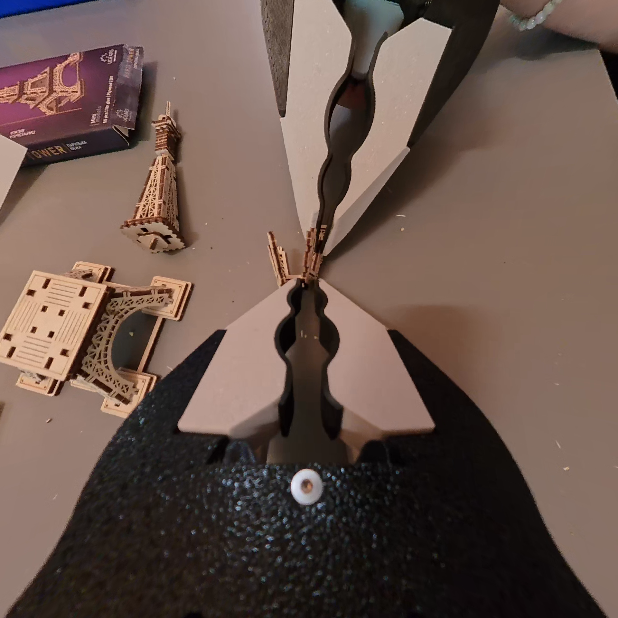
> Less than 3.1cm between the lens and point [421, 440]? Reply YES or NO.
NO.
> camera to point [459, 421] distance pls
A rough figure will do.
About 7cm.
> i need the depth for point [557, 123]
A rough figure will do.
About 17cm.
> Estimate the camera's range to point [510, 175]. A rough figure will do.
About 17cm.
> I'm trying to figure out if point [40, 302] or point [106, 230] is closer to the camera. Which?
Point [40, 302].
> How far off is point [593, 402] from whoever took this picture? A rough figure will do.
About 13cm.
